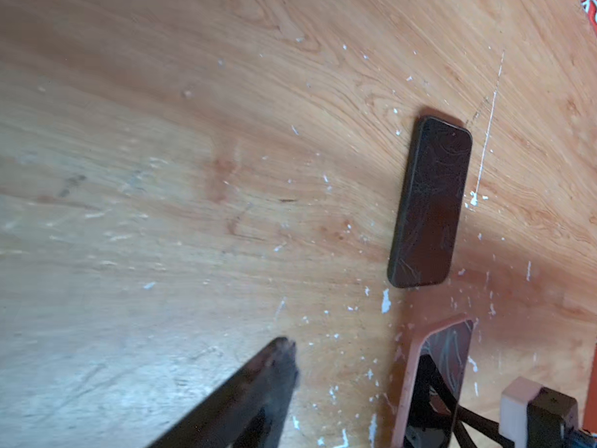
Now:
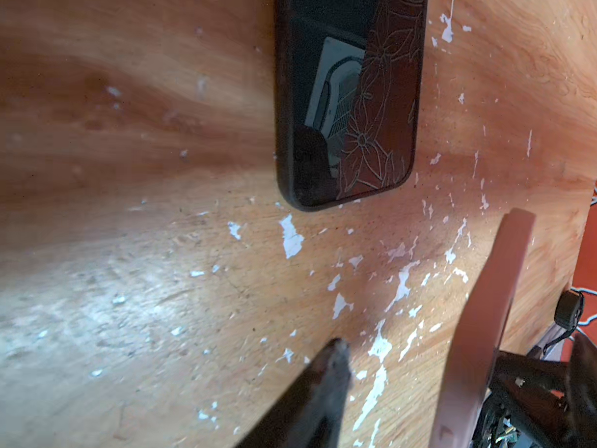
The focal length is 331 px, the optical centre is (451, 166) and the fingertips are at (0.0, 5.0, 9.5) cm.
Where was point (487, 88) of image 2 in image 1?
[496, 231]
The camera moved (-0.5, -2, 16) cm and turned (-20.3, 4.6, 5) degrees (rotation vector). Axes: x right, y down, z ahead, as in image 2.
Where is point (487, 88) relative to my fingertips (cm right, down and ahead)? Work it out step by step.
Match in image 1: (496, 231)
Lens distortion: small, but non-square pixels can throw off triangulation
Depth by eye ~ 25.5 cm
Right of the camera ~ 2.8 cm
Down from the camera ~ -5.6 cm
Offset = (right, down, depth) - fingertips = (2.8, -5.6, 25.5) - (0.0, 5.0, 9.5) = (2.8, -10.6, 16.0) cm
Between the fingers? no
